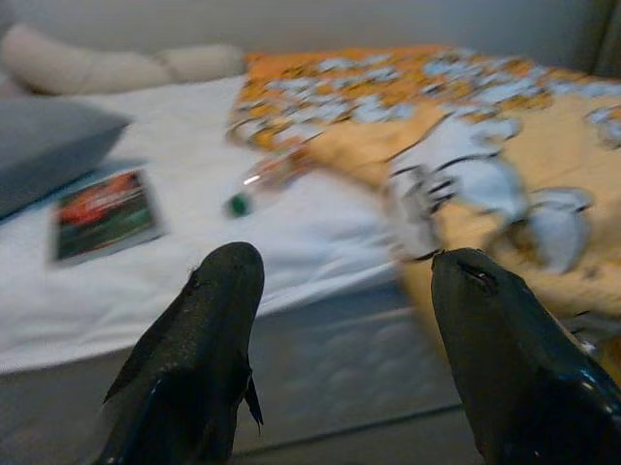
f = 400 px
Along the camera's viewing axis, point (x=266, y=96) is 104.4 centimeters out.
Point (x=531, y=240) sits 47.9 centimeters from the camera.
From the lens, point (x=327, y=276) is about 47.3 centimeters away.
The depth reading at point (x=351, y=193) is 55.7 centimeters.
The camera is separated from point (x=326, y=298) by 46.5 centimeters.
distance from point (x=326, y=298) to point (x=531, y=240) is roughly 25.8 centimeters
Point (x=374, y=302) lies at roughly 48.4 centimeters from the camera.
